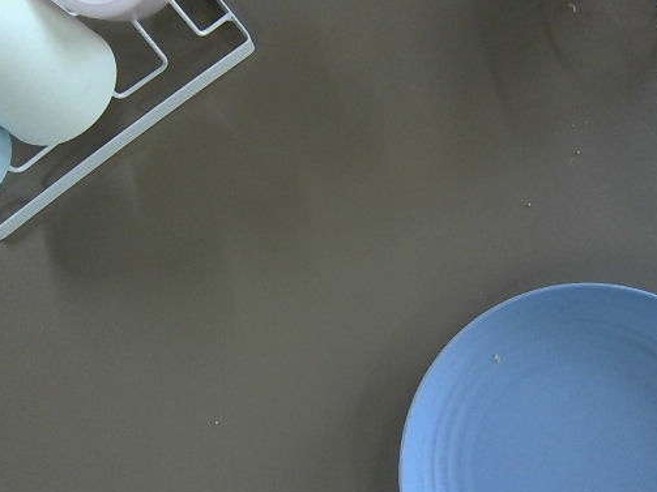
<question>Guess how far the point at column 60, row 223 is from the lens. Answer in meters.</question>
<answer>0.419m.</answer>
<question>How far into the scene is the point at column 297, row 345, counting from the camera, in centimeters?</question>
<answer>38.9cm.</answer>
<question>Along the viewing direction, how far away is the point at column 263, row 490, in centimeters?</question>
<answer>37.3cm.</answer>
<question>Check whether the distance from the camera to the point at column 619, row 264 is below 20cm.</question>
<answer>No.</answer>
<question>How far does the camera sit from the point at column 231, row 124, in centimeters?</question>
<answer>42.2cm.</answer>
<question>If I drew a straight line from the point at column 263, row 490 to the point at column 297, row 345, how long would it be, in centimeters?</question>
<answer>9.1cm.</answer>
